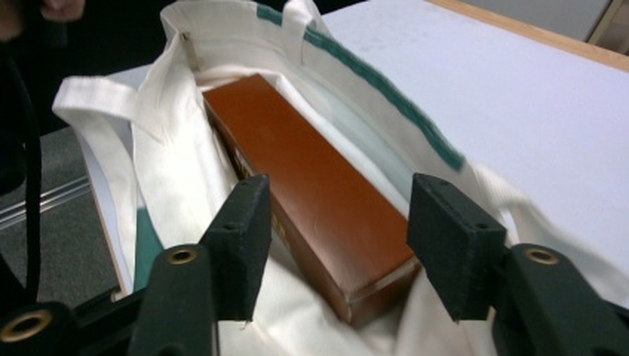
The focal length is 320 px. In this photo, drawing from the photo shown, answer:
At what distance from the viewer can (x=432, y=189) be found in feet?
0.297

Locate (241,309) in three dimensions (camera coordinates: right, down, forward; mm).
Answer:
(-17, 30, 74)

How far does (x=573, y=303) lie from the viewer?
0.054 m

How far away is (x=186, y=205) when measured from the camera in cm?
19.6

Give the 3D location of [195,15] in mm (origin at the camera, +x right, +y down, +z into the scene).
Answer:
(-101, -138, 273)

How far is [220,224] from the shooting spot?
0.074 metres

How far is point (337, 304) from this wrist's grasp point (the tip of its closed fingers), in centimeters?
6.4

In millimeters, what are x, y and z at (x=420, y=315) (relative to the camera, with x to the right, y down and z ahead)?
(53, 68, 159)

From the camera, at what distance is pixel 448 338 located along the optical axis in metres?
0.155

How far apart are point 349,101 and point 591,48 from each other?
0.404 meters

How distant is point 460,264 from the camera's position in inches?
2.92

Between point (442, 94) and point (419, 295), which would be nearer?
point (419, 295)

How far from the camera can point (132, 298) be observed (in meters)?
0.065

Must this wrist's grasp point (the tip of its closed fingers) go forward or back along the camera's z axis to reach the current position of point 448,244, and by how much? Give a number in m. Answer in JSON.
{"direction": "back", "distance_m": 0.033}

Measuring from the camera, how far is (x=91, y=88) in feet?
0.699

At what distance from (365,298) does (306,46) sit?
18.1cm

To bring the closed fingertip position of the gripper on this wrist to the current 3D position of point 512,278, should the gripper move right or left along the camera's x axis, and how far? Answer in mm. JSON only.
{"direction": "right", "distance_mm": 32}

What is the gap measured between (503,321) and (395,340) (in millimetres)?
102

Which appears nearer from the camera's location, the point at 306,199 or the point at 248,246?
the point at 248,246

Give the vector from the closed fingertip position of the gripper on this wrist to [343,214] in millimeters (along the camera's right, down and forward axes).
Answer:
(6, 12, 49)

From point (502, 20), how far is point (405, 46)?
18.3 cm

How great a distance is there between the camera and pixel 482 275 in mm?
73

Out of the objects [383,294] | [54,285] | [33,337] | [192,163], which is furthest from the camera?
[54,285]

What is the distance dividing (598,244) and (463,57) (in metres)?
0.249

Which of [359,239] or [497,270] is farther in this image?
[359,239]

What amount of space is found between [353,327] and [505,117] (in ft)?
0.796

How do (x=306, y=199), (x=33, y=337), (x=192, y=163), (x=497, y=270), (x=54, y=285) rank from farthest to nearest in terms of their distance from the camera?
(x=54, y=285) > (x=192, y=163) > (x=306, y=199) > (x=497, y=270) > (x=33, y=337)
